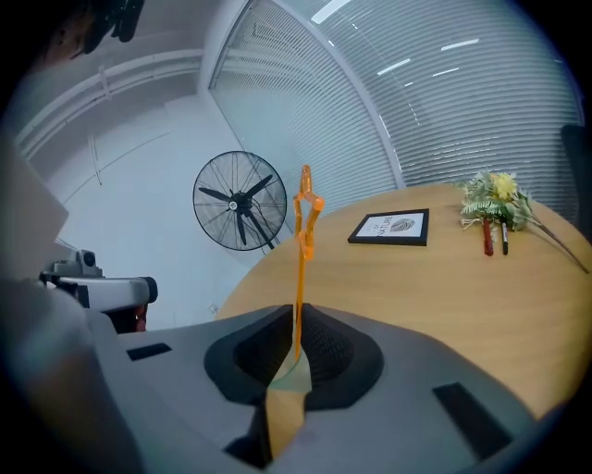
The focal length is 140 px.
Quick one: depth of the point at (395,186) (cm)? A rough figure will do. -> Estimated at 62 centimeters.
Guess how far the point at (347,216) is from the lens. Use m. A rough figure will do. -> Close to 0.58 meters.
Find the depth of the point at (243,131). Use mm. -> Somewhere near 1049 millimeters.
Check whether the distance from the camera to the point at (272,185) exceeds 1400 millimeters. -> no
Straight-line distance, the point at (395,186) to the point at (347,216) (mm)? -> Roughly 345 millimeters.
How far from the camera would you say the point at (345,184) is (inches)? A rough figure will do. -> Roughly 32 inches from the viewpoint.
